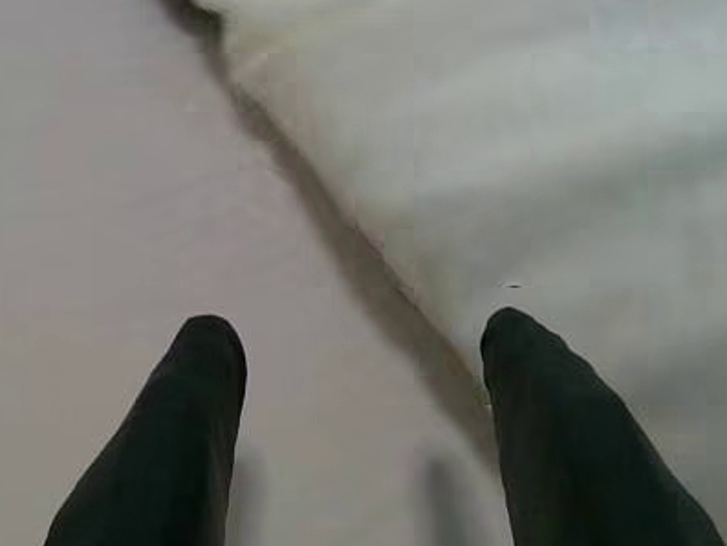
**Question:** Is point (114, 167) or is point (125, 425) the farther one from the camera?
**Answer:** point (114, 167)

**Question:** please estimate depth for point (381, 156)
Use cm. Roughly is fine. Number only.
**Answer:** 19

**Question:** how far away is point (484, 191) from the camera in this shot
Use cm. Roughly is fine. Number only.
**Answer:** 17

